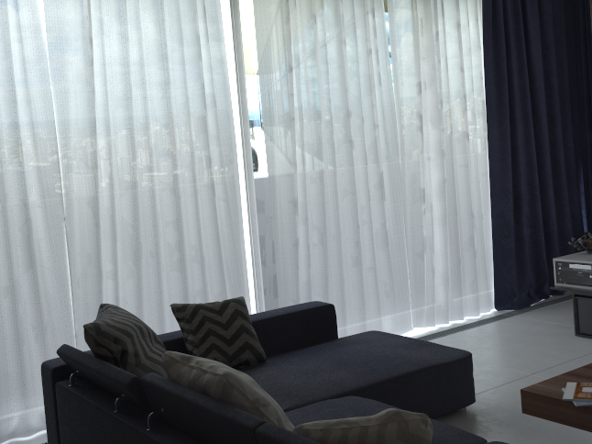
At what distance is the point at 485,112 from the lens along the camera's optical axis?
20.2 feet

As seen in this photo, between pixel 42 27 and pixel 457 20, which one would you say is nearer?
pixel 42 27

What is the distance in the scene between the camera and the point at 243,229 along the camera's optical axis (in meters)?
5.07

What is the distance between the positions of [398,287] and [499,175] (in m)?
1.32

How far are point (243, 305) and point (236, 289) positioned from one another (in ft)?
2.60

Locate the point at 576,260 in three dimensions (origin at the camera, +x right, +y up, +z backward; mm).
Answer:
(1881, -255, -5382)

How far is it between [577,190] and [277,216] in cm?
303

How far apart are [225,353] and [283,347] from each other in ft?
1.69

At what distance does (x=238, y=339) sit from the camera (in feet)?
13.5

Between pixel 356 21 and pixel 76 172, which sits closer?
pixel 76 172

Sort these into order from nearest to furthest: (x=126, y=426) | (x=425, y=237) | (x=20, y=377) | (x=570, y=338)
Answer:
(x=126, y=426), (x=20, y=377), (x=570, y=338), (x=425, y=237)

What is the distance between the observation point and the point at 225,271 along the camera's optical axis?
5.02 m

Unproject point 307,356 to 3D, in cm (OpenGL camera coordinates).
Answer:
(6, -69, -423)

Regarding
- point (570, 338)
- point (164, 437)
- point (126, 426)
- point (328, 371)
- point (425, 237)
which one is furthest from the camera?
point (425, 237)

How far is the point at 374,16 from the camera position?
18.1 ft

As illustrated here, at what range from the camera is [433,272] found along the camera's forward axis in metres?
5.92

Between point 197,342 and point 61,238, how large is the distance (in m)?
1.01

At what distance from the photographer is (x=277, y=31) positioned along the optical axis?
202 inches

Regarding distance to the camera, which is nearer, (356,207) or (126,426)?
(126,426)

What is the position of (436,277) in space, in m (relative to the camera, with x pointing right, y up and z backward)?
(1.04, -0.41, -6.00)

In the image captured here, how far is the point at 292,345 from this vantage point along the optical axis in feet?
14.8

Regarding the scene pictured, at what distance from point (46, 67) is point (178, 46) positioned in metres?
0.80

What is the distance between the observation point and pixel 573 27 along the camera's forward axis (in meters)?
6.76
